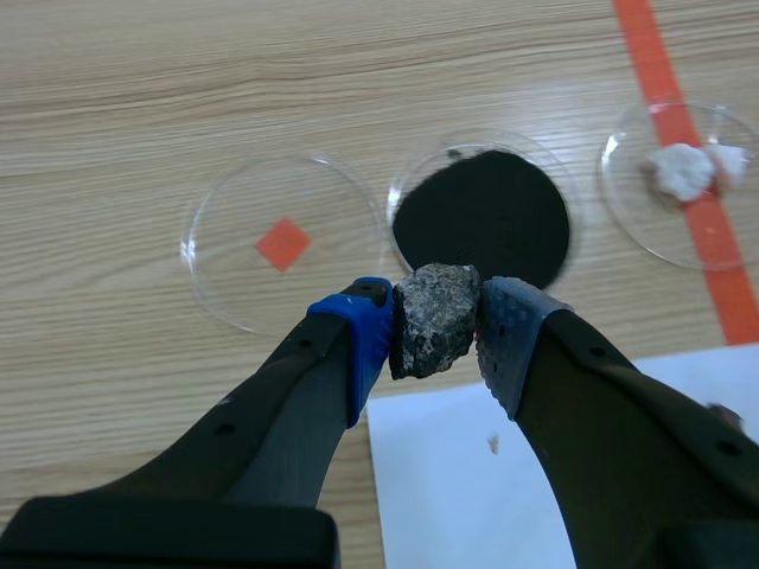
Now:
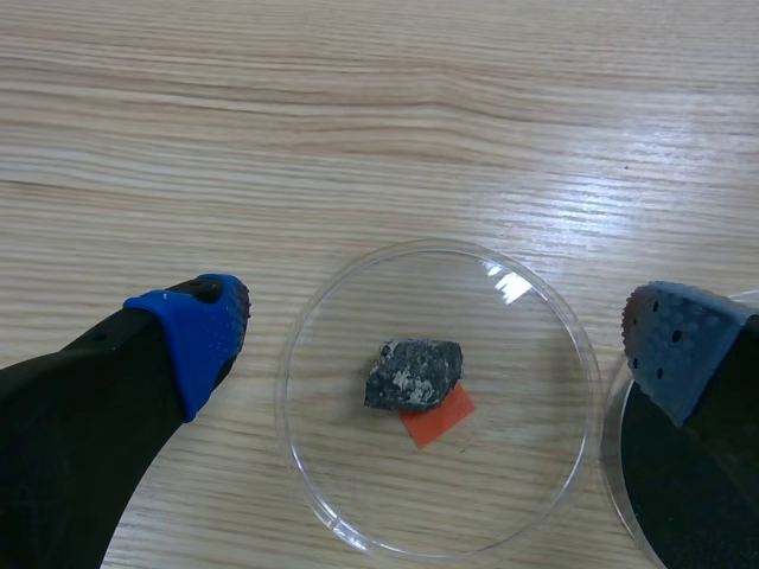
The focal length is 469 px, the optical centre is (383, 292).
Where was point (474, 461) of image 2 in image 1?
[316, 270]
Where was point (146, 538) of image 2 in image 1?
[113, 371]
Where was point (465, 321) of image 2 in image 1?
[295, 194]
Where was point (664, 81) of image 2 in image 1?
[389, 41]
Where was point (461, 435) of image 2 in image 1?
[305, 258]
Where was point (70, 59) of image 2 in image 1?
[7, 99]
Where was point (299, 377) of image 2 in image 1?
[197, 250]
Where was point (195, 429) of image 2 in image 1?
[134, 297]
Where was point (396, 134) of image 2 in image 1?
[234, 101]
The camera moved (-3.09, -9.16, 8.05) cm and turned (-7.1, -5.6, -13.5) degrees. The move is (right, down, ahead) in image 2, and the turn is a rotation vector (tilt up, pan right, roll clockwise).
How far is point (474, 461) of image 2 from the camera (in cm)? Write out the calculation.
Same point in image 1: (316, 270)
Lens distortion: small
Without the rotation = (316, 270) rotated by (7.1, 5.6, 13.5) degrees = (375, 202)
Shift in y = 202 - 461 = -259 px
Pixels from centre = 202 - 292 = -90 px
Depth = (focal length * move down - pixels from centre * move ahead) / shift = (469 * (-9.16) - (-90) * 8.05) / (-259) = (-4296.04 - (-724.5)) / (-259) = -3571.54 / (-259) = 13.8 cm
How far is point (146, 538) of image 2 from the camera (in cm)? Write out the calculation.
Same point in image 1: (113, 371)
Lens distortion: small
Without the rotation = (113, 371) rotated by (7.1, 5.6, 13.5) degrees = (168, 254)
Shift in y = 254 - 538 = -284 px
Pixels from centre = 254 - 292 = -38 px
Depth = (focal length * move down - pixels from centre * move ahead) / shift = (469 * (-9.16) - (-38) * 8.05) / (-284) = (-4296.04 - (-305.9)) / (-284) = -3990.14 / (-284) = 14.0 cm
